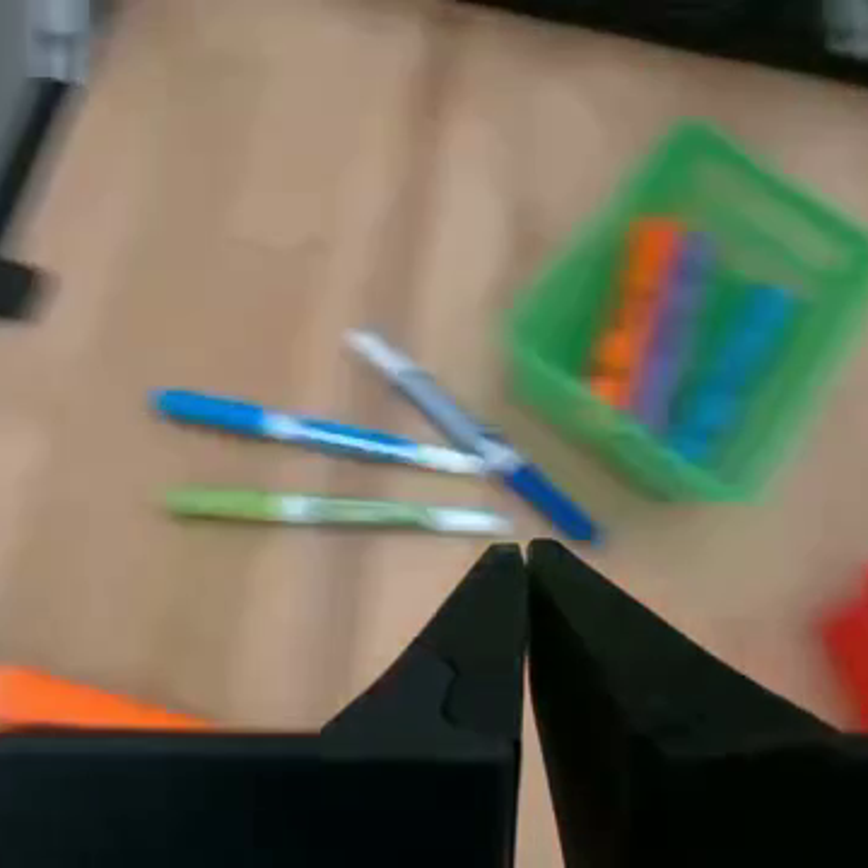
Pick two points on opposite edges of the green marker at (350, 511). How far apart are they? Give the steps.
Physical size ≈ 13.2 cm
Endpoints: (165, 500), (509, 522)
Size in the image = √((509 - 165)² + (522 - 500)²) = 345 px
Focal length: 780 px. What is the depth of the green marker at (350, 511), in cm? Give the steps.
Distance = focal length · physical size / size in the image = 780 · 13.2 / 345 = 29.8 cm
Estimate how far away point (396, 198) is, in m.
0.354
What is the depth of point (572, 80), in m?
0.391
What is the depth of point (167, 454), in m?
0.302
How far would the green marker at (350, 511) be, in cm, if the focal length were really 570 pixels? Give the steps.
Distance = focal length · physical size / size in the image = 570 · 13.2 / 345 = 21.8 cm
